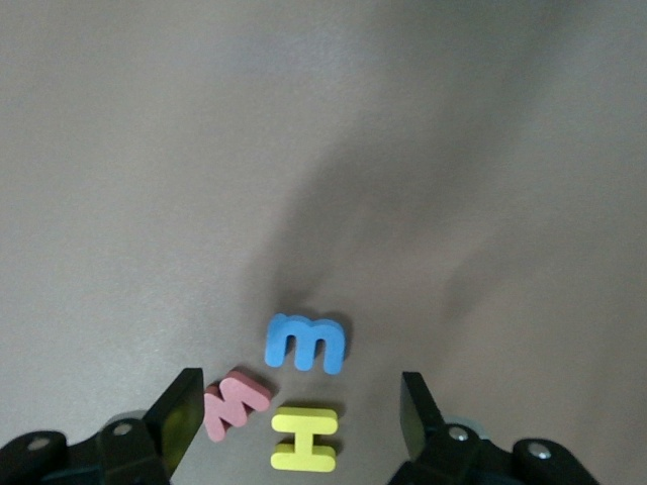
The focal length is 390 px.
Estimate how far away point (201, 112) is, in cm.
17.5
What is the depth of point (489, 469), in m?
0.10
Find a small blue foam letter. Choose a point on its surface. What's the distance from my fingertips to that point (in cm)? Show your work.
Where the fingertips would meet: pixel (301, 394), depth ≈ 16.4 cm
Small blue foam letter: pixel (306, 330), depth ≈ 18.0 cm
Forward = object depth − fingertip depth = 18.0 − 16.4 = 1.6 cm
Right of the fingertips ≈ 0.1 cm
Down from the fingertips ≈ -2.4 cm
Distance = √(forward² + right² + down²) = √(1.6² + 0.1² + (-2.4)²) = 2.9 cm
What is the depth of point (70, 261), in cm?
18.6
